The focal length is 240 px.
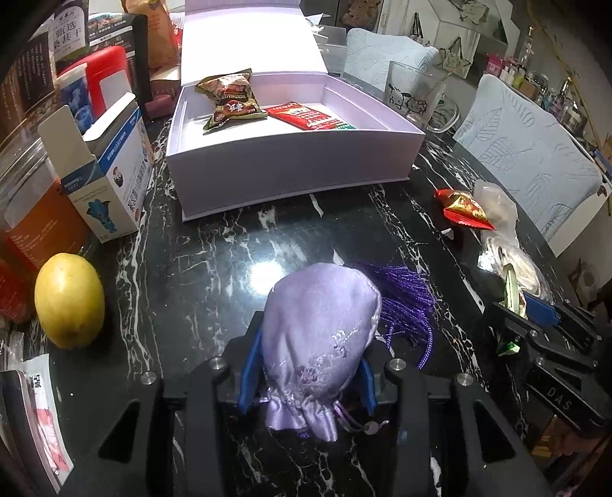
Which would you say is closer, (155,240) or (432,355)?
(432,355)

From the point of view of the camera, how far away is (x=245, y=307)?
13.2cm

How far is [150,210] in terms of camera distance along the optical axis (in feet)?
0.548

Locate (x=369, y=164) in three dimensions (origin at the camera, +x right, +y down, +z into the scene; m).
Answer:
(0.056, -0.082, 0.189)

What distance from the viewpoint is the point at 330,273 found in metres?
0.092

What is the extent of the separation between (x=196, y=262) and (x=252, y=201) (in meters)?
0.065

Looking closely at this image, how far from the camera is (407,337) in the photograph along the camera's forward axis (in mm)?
129

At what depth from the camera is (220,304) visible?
13.1 cm

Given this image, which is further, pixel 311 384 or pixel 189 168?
pixel 189 168

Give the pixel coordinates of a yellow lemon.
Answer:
(69,300)

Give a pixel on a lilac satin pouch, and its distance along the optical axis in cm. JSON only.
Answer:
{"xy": [319, 344], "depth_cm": 7.9}

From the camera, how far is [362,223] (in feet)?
0.589

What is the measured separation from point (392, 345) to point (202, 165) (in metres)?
0.163

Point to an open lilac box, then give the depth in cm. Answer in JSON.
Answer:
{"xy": [290, 168], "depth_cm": 16.4}

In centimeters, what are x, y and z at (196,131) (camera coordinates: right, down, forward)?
(-13.5, -16.0, 24.1)

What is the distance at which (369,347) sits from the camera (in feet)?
0.294

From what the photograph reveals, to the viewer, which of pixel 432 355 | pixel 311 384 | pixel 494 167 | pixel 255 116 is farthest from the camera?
pixel 494 167

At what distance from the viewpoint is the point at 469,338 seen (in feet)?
0.428

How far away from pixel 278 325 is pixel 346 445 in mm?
78

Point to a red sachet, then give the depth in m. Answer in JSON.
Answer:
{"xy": [310, 116], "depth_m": 0.263}

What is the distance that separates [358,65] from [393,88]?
0.631 m

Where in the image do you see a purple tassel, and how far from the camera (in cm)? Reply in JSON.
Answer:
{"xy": [405, 301], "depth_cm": 12.3}
